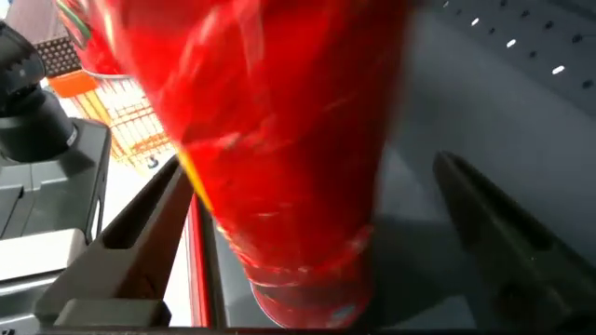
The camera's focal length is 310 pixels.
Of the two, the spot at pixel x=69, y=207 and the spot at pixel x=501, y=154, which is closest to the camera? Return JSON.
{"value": "spot at pixel x=501, y=154"}
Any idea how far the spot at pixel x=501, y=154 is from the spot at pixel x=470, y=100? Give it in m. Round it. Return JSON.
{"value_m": 0.07}
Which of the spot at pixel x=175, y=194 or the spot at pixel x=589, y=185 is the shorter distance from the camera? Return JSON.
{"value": "spot at pixel x=175, y=194"}
